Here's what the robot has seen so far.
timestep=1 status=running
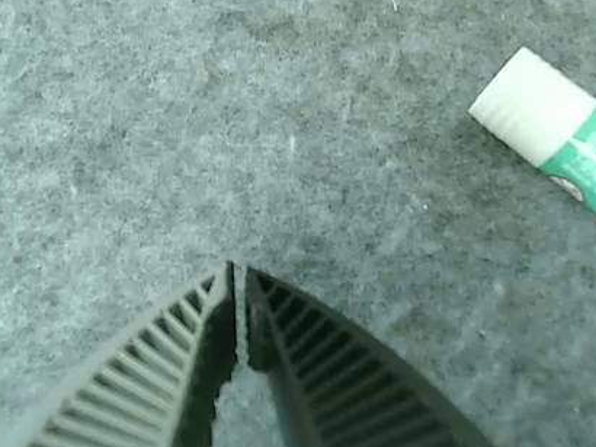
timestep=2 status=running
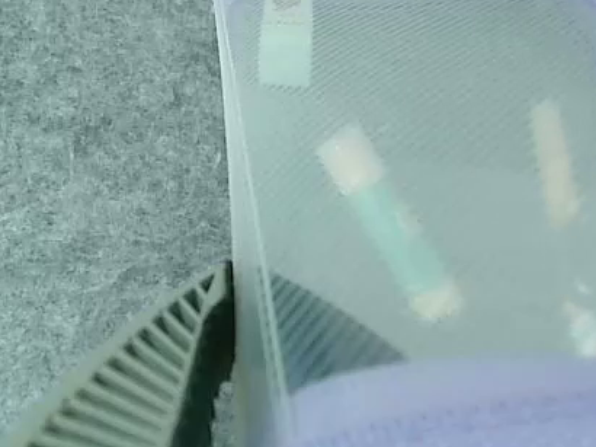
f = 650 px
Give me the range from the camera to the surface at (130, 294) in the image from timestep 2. ~25.3 cm
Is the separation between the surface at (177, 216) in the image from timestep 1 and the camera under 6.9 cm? No
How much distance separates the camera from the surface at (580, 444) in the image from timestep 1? ~14.8 cm
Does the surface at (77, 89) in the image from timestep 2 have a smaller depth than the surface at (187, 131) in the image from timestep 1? No
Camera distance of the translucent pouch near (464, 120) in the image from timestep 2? ~23.2 cm
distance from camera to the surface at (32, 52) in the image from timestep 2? ~23.1 cm
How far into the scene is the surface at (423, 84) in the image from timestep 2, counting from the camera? ~23.1 cm
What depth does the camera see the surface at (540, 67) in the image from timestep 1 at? ~14.8 cm
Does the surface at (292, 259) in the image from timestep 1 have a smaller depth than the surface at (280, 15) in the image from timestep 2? Yes
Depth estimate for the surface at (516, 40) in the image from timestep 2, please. ~23.7 cm
